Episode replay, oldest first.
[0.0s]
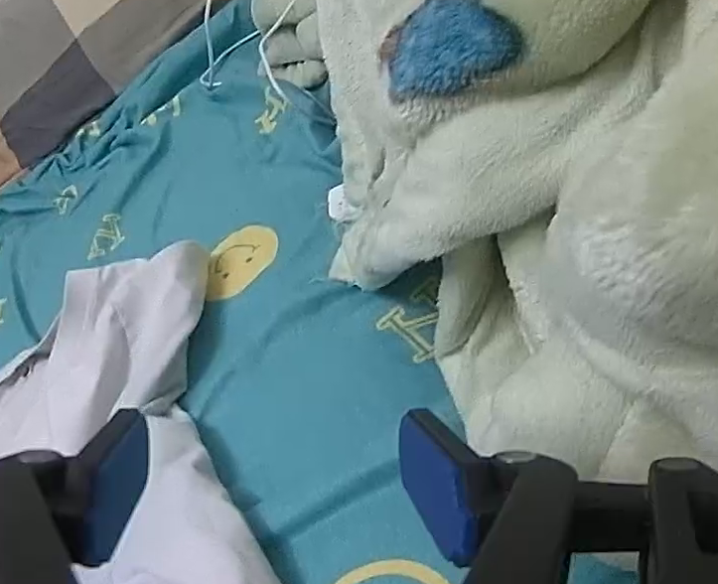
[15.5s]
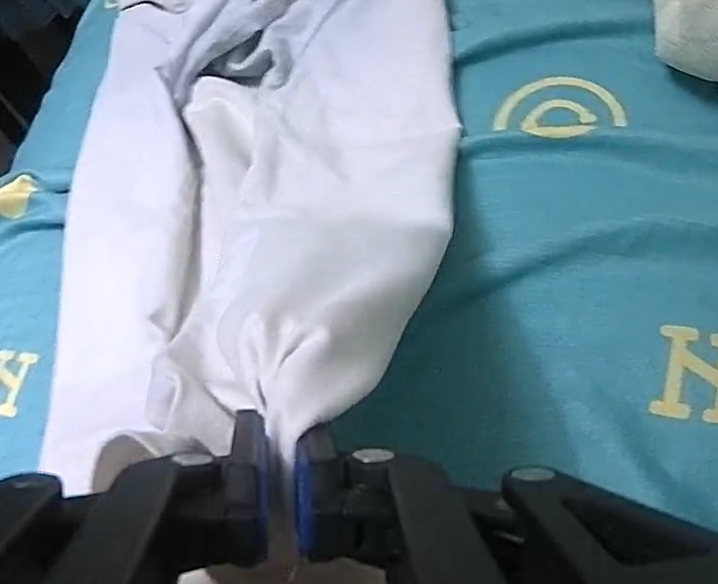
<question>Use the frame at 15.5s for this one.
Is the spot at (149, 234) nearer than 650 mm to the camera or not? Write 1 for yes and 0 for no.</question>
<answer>1</answer>
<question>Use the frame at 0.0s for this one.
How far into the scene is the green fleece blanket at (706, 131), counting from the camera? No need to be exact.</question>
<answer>Somewhere near 111 mm.</answer>
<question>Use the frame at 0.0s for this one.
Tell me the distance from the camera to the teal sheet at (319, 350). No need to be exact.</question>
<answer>I'd estimate 418 mm.</answer>
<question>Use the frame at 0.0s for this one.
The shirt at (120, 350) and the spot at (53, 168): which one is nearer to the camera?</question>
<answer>Going with the shirt at (120, 350).</answer>
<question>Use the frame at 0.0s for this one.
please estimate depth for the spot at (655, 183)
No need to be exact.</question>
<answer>It's about 120 mm away.</answer>
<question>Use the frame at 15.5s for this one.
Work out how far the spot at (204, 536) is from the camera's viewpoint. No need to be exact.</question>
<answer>It's 93 mm away.</answer>
